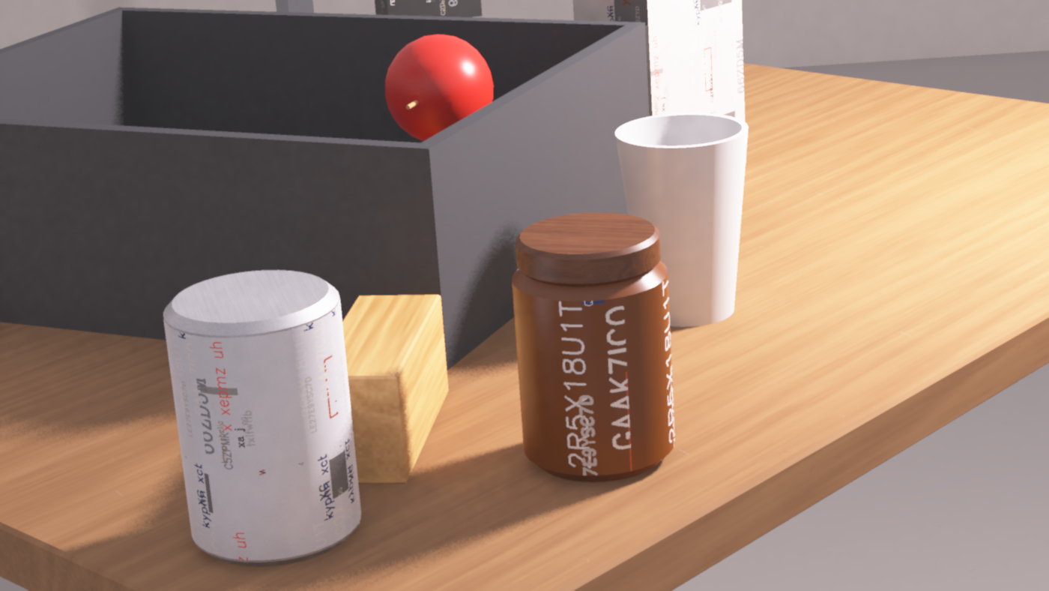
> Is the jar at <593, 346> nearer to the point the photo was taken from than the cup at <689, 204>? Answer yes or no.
yes
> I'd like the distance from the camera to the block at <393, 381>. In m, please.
Relative to the camera, the block at <393, 381> sits at a depth of 0.91 metres.
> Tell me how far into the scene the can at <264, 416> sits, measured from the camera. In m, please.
In this image, the depth of the can at <264, 416> is roughly 0.83 metres.
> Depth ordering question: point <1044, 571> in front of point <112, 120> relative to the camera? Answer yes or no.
no
